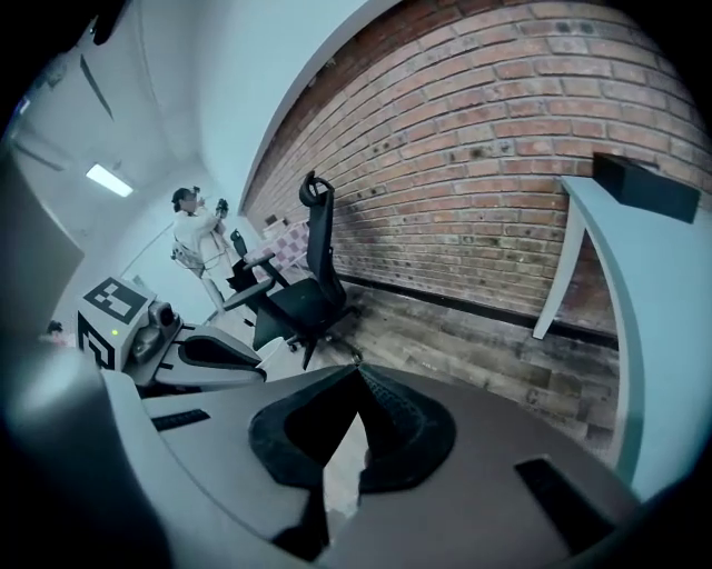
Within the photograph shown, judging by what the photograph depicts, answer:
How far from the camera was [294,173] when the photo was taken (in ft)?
3.693

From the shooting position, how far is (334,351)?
3.756ft

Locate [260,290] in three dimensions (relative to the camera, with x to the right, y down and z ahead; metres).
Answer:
(-0.382, 0.032, 0.608)

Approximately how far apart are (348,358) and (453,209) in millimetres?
1033

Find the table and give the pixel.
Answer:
[651,288]

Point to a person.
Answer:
(195,238)

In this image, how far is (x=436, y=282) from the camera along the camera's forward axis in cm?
96.7

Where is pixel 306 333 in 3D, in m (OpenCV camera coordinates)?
(-0.262, 0.264, 0.817)

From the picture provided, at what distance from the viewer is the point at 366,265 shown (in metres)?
1.362

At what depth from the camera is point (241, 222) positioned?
311.9 cm

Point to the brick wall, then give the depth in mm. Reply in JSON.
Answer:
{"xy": [480, 167], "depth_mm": 433}

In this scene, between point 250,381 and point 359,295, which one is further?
point 359,295

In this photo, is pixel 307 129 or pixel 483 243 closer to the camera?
pixel 483 243

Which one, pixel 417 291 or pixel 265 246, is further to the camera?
pixel 265 246

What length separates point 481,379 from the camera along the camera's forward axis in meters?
0.621

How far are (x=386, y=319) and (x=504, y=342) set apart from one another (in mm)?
751

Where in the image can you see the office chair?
[312, 277]

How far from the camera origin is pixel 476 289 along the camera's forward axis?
2.586 feet

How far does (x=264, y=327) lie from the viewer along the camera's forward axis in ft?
2.866

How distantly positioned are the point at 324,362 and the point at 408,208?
43.40 inches

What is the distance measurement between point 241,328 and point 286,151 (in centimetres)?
229.9
